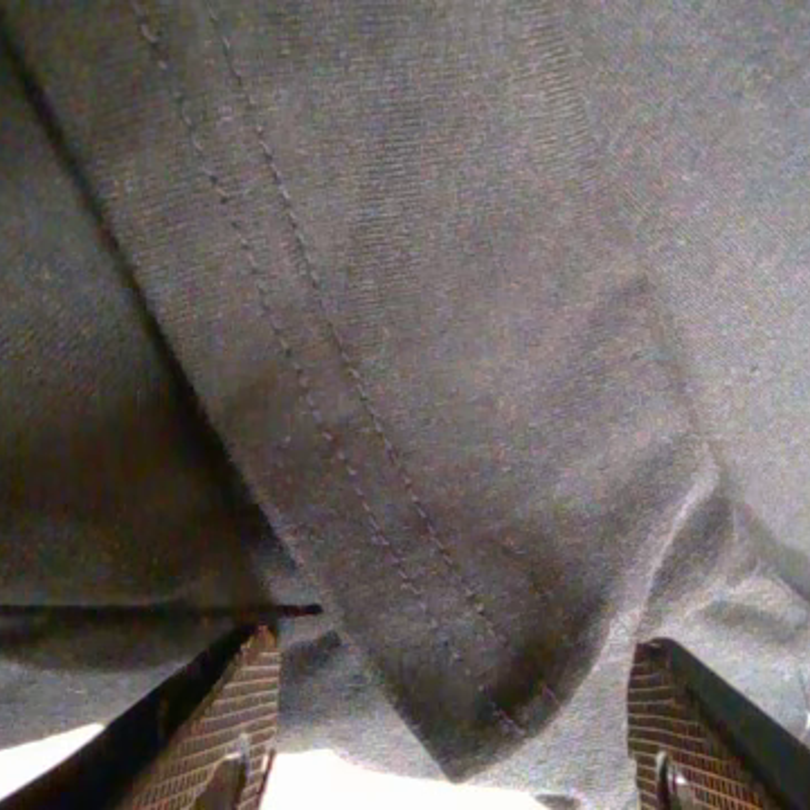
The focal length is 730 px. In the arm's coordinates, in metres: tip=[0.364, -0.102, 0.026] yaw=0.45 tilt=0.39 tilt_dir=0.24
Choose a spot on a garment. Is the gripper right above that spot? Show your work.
Garment: at (644, 302)
Spot straight below the gripper: (428, 614)
Error right in the picture ≈ 0.047 m
Error up in the picture ≈ 0.031 m
Picture right, in the arm's axes = (cos(yaw), sin(yaw)) = (cos(0.45), sin(0.45)) = (0.900, 0.435)
Picture up, in the arm's axes = (-sin(yaw), cos(yaw)) = (-0.435, 0.900)
Move = error right × picture right + error up × picture up = 0.047 × (0.900, 0.435) + 0.031 × (-0.435, 0.900) = (0.029, 0.048) m
New position = tip + move = (0.364, -0.102) + (0.029, 0.048) = (0.393, -0.054) m
Distance to move = √(0.029² + 0.048²) = 0.056 m
Lined up (within 0.02 m)? 0.056 ≥ 0.02, so no
